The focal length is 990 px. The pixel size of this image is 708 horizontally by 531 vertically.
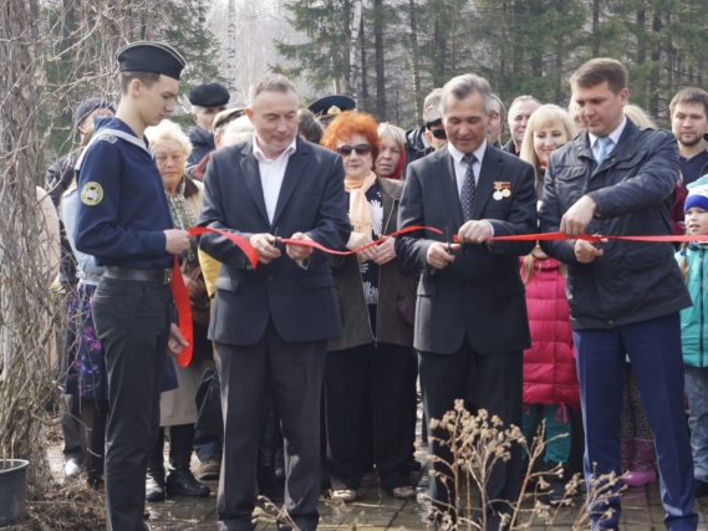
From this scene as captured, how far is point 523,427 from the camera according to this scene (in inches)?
240

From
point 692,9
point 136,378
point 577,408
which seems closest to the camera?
point 136,378

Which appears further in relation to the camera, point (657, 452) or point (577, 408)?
point (577, 408)

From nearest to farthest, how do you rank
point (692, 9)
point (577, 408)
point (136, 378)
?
point (136, 378) < point (577, 408) < point (692, 9)

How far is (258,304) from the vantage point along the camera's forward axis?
4.80 m

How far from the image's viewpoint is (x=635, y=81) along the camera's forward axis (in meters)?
22.5

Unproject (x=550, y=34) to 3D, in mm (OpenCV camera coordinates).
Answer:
(4677, -5507, 23507)

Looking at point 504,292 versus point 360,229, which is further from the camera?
point 360,229

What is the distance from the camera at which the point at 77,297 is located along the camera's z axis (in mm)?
5639

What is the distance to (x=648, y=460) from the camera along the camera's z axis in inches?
240

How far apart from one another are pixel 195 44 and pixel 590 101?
59.1 ft

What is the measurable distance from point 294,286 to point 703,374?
106 inches

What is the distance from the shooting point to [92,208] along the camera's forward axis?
174 inches

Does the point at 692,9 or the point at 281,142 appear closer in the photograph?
the point at 281,142

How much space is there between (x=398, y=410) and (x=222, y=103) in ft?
10.8

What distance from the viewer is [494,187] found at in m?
4.99

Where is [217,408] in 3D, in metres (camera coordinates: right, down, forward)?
(-0.73, 0.77, 5.32)

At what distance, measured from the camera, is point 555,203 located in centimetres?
494

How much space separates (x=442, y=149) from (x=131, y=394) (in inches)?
78.8

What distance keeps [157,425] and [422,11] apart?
2116cm

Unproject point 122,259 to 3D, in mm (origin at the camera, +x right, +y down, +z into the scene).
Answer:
(-1037, -28, 4475)

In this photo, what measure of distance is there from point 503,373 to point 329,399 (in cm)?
151

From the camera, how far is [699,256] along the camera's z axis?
5.90 m
